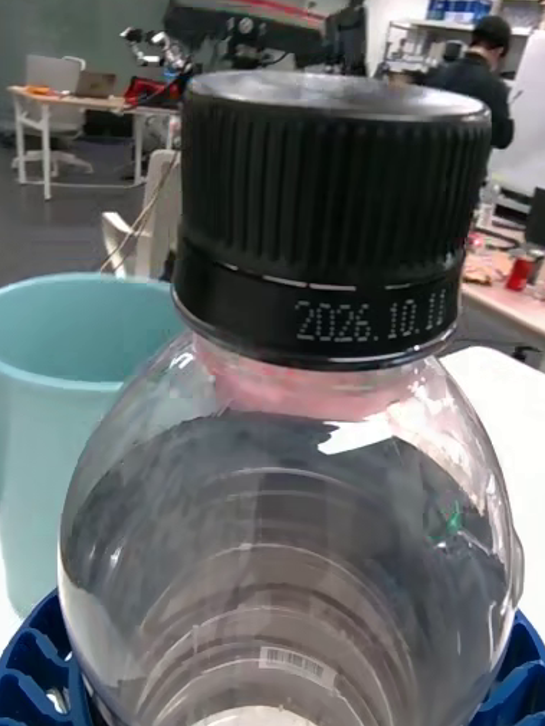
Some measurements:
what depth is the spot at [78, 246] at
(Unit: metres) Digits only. 3.51
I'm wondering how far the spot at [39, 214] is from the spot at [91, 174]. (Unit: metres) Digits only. 1.41
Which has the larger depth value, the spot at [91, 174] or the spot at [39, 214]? spot at [91, 174]
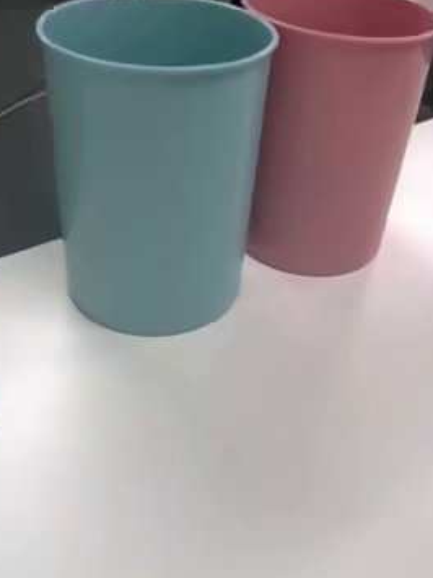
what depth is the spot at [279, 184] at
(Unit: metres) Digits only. 0.53
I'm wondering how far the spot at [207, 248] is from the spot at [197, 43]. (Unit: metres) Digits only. 0.17
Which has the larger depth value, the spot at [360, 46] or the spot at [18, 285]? spot at [18, 285]
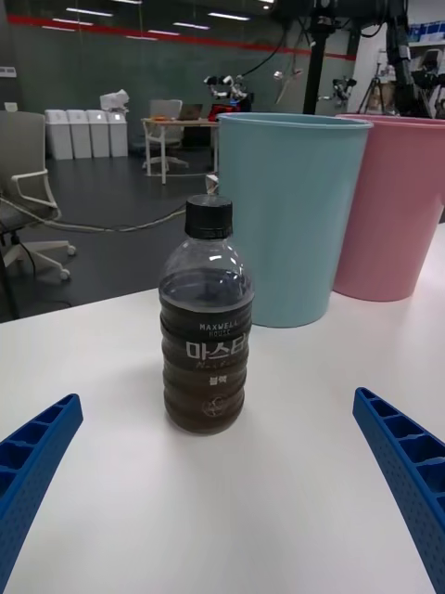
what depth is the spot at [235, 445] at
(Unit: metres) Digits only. 0.28
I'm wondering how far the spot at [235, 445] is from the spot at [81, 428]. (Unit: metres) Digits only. 0.12
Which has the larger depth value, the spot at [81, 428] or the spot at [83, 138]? spot at [83, 138]
